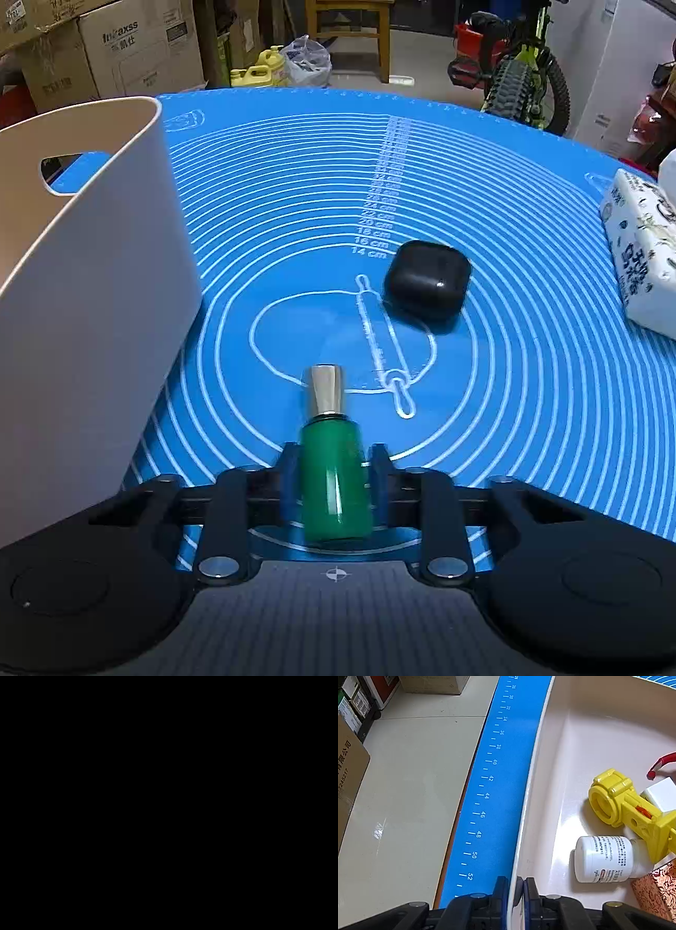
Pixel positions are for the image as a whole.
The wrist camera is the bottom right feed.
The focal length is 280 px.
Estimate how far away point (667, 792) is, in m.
0.21
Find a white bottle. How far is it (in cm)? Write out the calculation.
Pixel: (605, 858)
Endpoints: (614, 836), (614, 883)
Apparent span = 883 - 836 = 47 px
Physical span ≈ 3.6 cm
Distance = focal length · physical span / apparent span = 280 · 3.6 / 47 = 21.4 cm
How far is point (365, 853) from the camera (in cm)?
69.3
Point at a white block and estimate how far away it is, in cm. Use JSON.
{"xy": [669, 798], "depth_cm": 20.9}
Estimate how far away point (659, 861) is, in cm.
19.0
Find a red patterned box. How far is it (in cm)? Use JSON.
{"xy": [672, 898], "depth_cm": 16.8}
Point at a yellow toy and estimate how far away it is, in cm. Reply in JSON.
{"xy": [637, 815], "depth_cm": 19.2}
